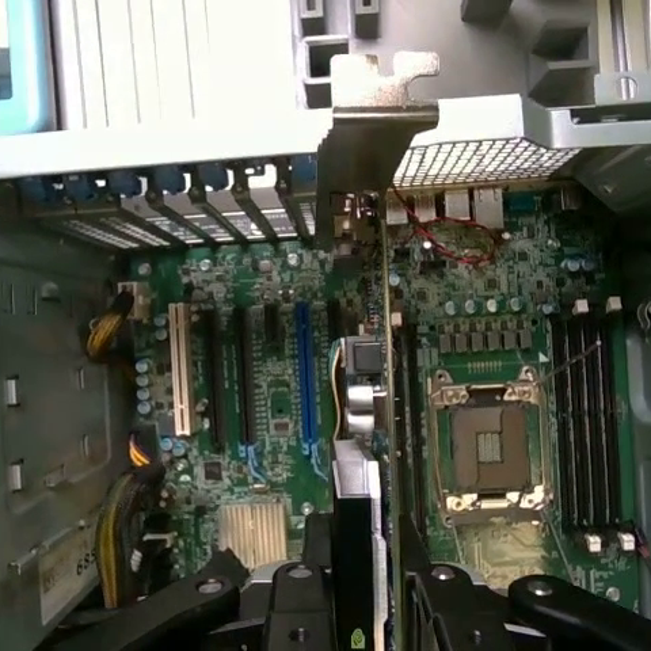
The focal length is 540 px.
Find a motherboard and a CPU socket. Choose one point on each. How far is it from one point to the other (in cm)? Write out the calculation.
Motherboard: at (510, 366), depth ≈ 34.5 cm
CPU socket: at (488, 437), depth ≈ 34.4 cm
Offset in the image plane ≈ 4.8 cm
Depth offset = 34.5 - 34.4 = 0.1 cm
Total distance = √(offset in the image plane² + depth offset²) = √(4.8² + 0.1²) = 4.8 cm
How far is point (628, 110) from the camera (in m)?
0.21
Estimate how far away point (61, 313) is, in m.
0.29
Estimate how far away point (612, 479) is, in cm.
33.7
